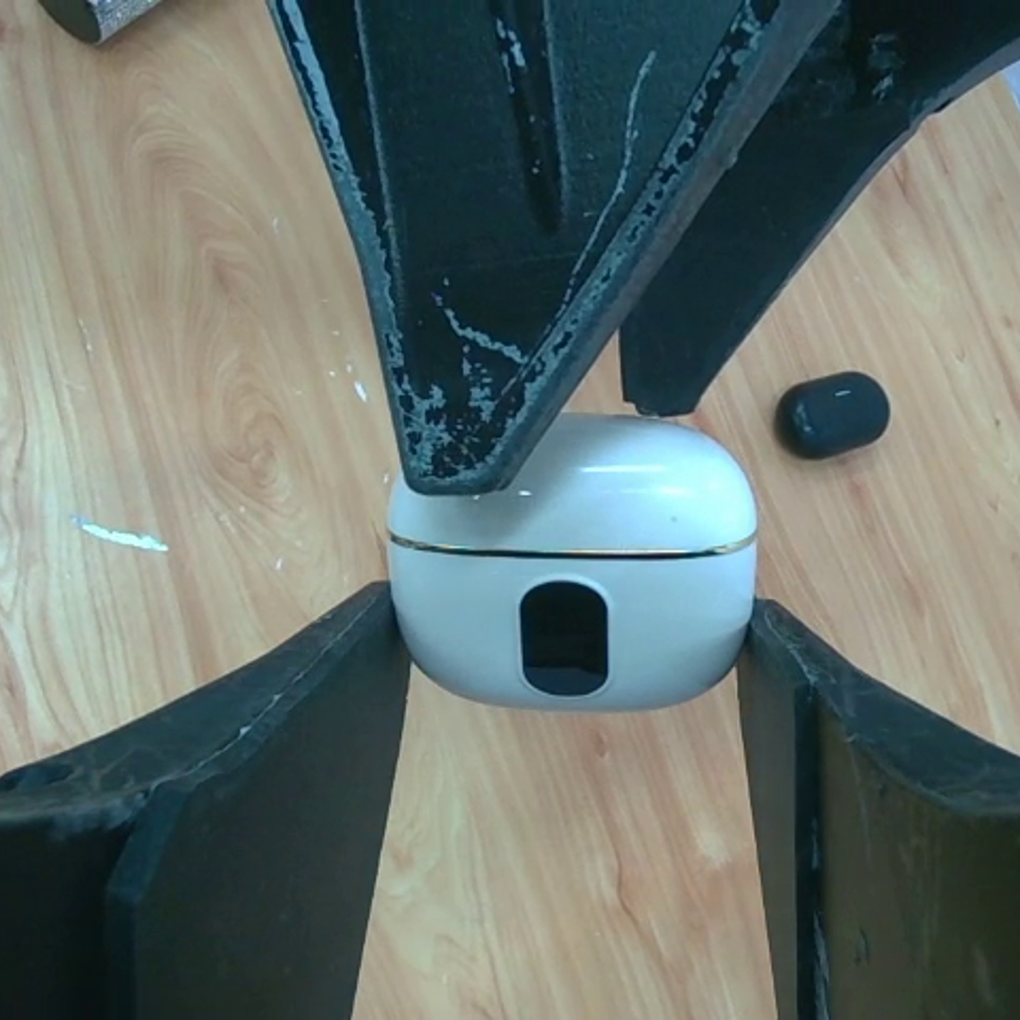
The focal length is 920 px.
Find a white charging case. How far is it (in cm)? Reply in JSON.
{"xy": [570, 579], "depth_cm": 12.3}
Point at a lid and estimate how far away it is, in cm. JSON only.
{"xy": [627, 487], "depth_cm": 12.2}
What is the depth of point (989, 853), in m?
0.05
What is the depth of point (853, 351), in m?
0.50
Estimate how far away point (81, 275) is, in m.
0.34
